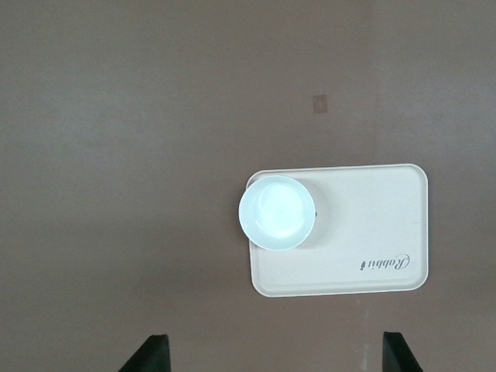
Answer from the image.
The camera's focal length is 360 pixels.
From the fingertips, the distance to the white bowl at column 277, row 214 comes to 0.439 m.
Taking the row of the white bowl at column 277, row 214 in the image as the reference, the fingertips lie below it.
